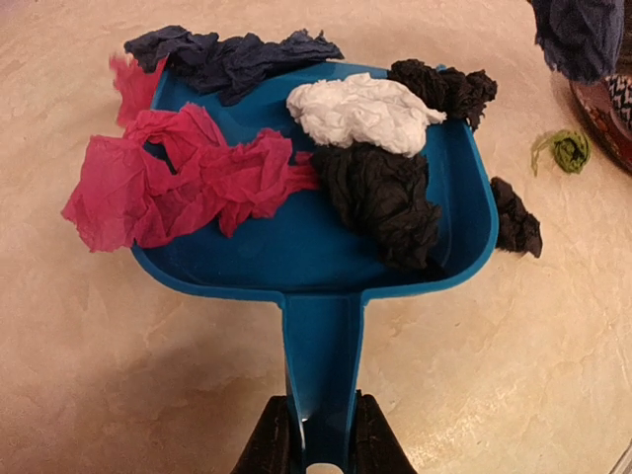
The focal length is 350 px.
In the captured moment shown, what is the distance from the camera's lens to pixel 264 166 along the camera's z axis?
0.097 meters

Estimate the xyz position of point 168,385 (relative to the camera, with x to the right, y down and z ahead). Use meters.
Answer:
(-0.068, 0.067, 0.139)

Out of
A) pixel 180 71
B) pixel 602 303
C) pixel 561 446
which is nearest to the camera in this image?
pixel 180 71

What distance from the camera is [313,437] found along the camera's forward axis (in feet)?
0.252

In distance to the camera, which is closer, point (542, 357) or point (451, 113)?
point (451, 113)

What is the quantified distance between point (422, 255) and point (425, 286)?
0.012 m

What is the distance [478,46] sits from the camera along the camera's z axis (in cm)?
29.0

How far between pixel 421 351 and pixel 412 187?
0.319ft

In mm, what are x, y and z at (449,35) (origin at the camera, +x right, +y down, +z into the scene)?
(132, -202, 290)

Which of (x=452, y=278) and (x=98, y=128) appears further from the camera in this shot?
(x=98, y=128)

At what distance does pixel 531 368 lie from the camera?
6.41 inches

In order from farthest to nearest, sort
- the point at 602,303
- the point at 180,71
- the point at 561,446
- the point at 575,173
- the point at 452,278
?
the point at 575,173
the point at 602,303
the point at 561,446
the point at 180,71
the point at 452,278

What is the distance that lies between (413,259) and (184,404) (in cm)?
11.8

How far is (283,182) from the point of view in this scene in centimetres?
10.3

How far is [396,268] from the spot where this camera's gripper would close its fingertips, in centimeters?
4.8

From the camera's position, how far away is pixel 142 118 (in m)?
0.095

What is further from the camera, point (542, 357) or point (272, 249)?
point (542, 357)

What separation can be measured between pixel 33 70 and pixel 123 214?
0.276 m

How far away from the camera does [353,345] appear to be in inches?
3.24

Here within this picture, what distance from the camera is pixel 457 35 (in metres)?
0.293

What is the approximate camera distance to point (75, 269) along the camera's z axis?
154 mm

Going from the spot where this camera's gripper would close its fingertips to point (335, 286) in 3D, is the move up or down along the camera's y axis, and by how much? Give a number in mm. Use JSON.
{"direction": "up", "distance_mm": 36}

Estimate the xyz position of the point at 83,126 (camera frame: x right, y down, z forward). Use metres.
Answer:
(-0.158, -0.075, 0.191)

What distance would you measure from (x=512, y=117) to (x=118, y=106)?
303 mm

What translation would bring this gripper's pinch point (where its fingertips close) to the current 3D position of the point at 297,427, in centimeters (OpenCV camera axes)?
(-0.6, -0.5, -1.8)

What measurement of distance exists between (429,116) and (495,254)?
0.115 m

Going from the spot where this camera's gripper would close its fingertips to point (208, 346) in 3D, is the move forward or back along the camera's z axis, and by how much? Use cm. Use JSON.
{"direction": "forward", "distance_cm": 5.6}
